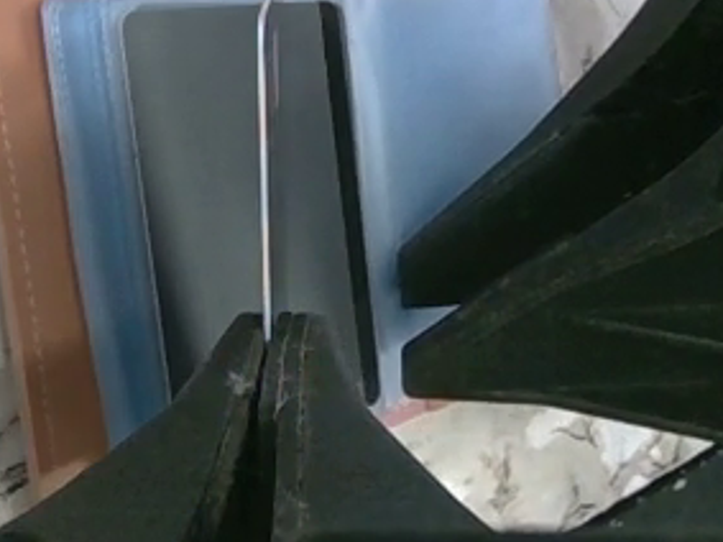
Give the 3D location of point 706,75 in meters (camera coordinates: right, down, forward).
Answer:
(0.066, -0.038, 0.213)

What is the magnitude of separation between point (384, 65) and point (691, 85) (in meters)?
0.064

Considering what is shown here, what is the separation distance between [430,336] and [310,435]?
0.123 metres

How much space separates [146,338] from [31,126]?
0.139 ft

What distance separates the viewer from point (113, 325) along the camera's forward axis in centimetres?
19.4

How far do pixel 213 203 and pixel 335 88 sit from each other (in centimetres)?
4.0

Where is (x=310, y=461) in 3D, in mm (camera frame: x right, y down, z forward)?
(-4, 15, 92)

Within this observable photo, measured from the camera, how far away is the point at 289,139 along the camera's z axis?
0.719 feet

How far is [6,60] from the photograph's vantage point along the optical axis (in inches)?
7.19

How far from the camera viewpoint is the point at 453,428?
0.274 meters

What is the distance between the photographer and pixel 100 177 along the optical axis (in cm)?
19.0

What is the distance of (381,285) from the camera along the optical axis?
240 millimetres

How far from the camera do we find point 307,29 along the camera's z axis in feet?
0.723

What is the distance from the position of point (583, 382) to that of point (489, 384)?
1.9 centimetres

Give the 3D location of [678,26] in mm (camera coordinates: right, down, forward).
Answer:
(59, -46, 206)

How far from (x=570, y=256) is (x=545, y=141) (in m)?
0.032

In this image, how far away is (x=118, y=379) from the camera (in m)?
0.196

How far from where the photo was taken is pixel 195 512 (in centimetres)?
8.1
